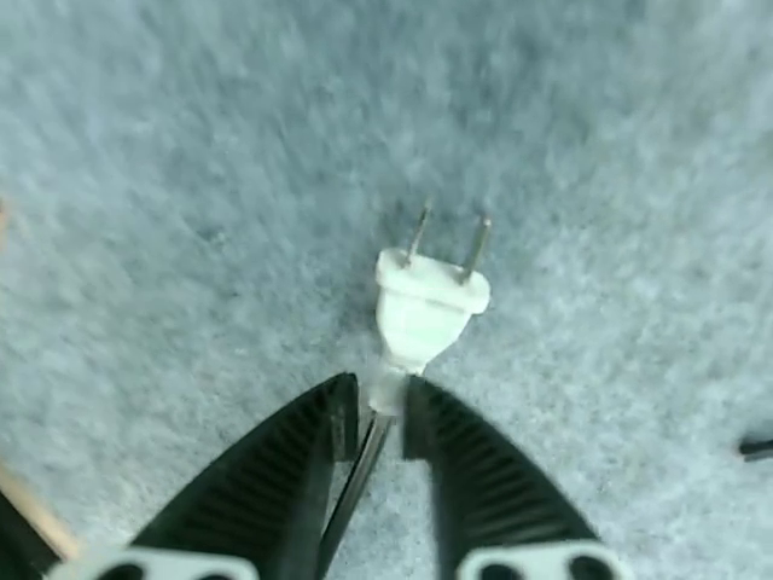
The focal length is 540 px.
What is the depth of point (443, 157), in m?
0.111
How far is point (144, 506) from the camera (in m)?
0.149
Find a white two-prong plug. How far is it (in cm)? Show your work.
Location: (430, 296)
Opposite edges: (381, 290), (489, 290)
Apparent size = 489 − 381 = 108 px
True size ≈ 2.2 cm
Distance from the camera = focal length × true size / apparent size = 540 × 2.2 / 108 = 11.0 cm
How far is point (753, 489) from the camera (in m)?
0.145
